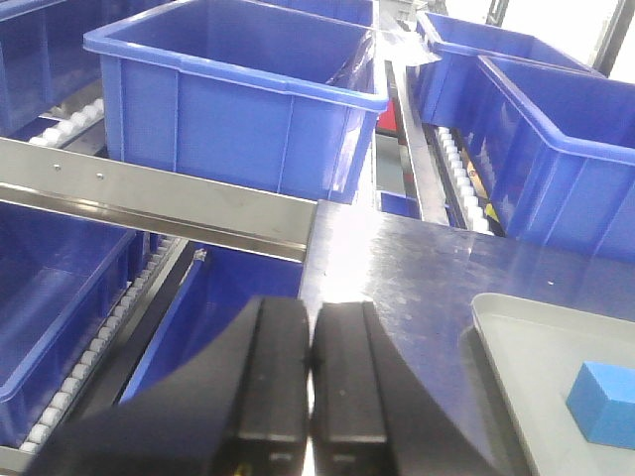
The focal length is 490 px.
Relative to the camera, the blue block near (604, 402) sits at a depth of 293 millimeters.
Relative to the camera, point (619, 376) sits at a depth of 309 millimeters.
Relative to the camera, point (291, 448) sits at a depth of 74 millimeters.
Relative to the camera, point (194, 152) sits at a depth of 601 millimeters.
Relative to the camera, point (59, 99) sits at a depth of 752 millimeters.
Relative to the camera, point (455, 203) sits at a depth of 747 millimeters.
Point (620, 316) has a depth from the camera of 472 millimeters.
